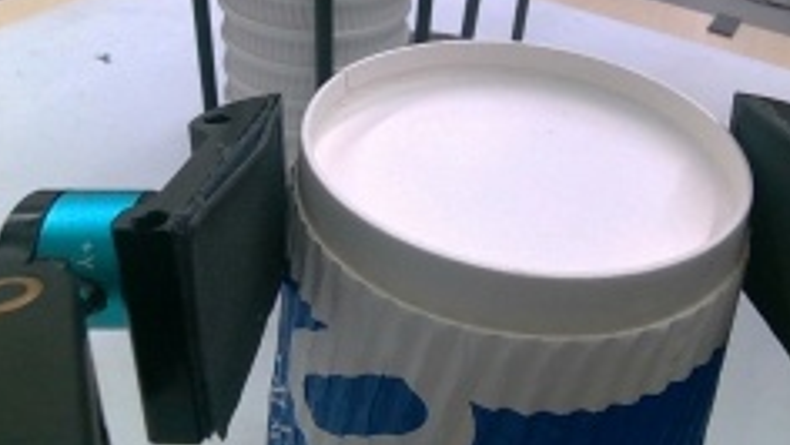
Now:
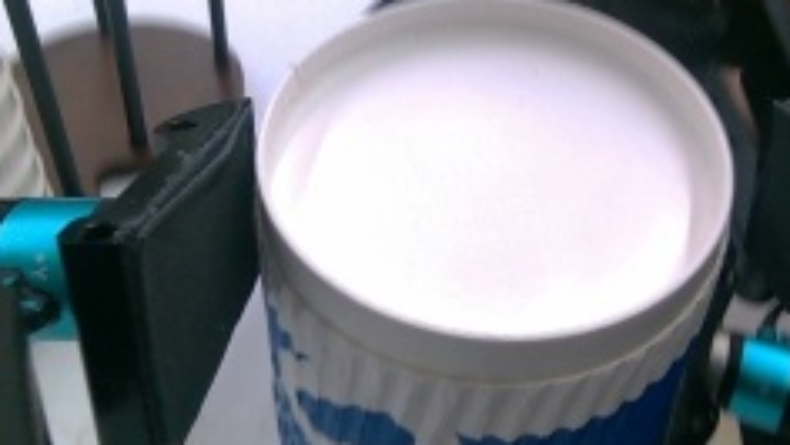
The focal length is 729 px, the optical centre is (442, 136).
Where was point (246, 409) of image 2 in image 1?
hidden
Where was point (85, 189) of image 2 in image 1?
hidden
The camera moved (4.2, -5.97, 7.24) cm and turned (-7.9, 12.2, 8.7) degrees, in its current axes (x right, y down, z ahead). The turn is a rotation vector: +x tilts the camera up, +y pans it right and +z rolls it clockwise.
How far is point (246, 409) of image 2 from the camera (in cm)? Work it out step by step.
In image 1: hidden, so can't triangulate
Estimated depth ≈ 22.7 cm
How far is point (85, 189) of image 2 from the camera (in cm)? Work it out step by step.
In image 1: hidden, so can't triangulate
Estimated depth ≈ 27.4 cm
